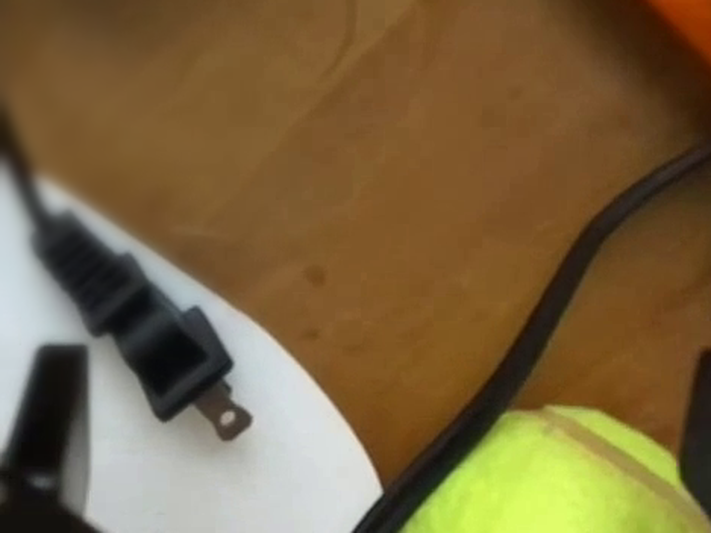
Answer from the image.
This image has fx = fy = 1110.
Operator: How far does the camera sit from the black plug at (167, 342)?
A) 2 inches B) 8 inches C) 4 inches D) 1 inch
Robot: B)
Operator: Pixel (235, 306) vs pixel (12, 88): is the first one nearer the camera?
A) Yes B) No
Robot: B)
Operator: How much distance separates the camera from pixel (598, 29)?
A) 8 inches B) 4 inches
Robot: A)
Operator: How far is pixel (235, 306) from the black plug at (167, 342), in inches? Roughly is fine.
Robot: 1 inch.
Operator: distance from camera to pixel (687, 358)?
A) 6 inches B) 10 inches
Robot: B)
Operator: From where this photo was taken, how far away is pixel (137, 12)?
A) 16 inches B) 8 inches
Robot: B)
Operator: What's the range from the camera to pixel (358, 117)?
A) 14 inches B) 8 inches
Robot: B)
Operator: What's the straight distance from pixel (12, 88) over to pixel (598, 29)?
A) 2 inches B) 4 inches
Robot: B)
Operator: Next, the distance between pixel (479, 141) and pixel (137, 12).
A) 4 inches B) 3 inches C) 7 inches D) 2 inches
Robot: B)
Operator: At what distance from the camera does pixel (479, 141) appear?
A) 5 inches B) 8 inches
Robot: B)
